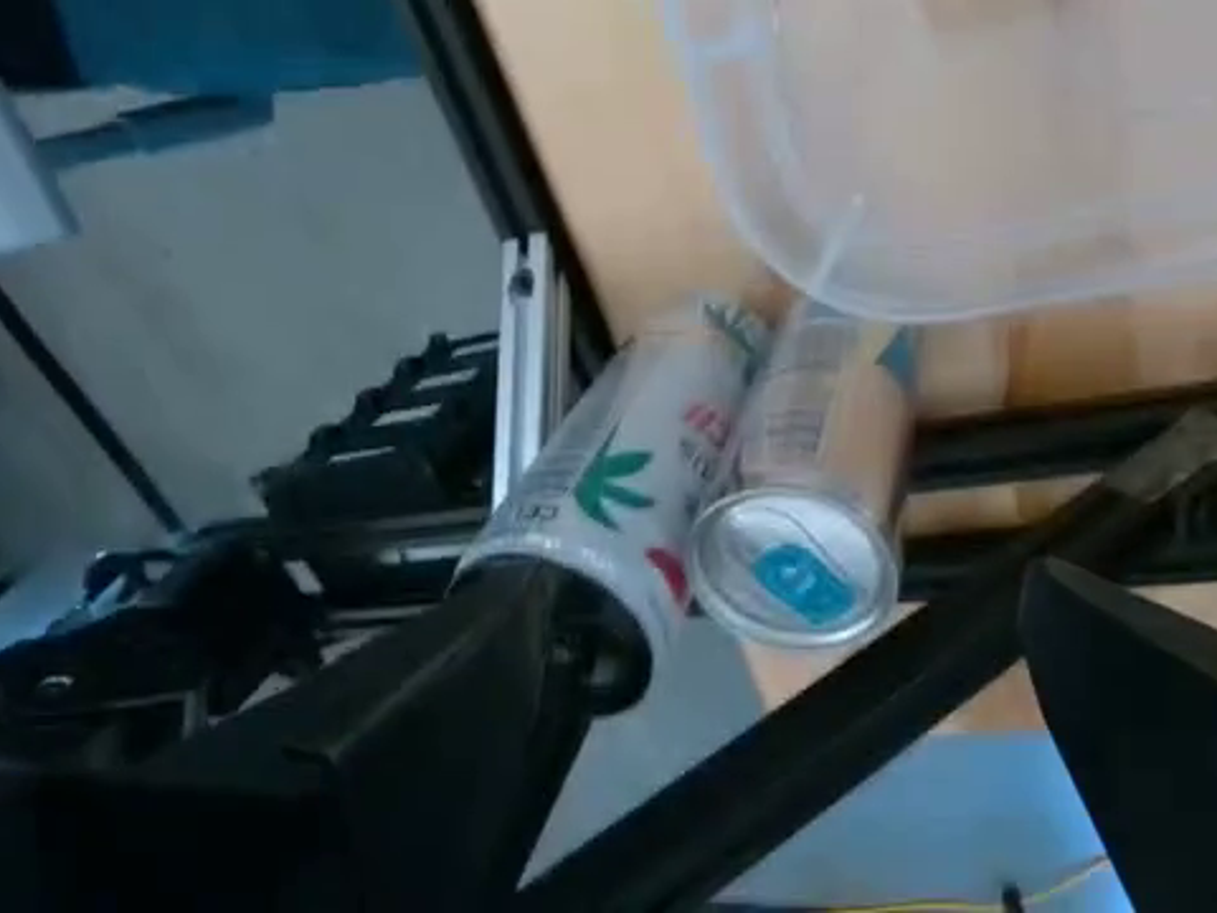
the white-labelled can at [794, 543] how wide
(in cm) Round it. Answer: It measures about 4 cm.
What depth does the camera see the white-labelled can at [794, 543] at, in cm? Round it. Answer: About 20 cm.
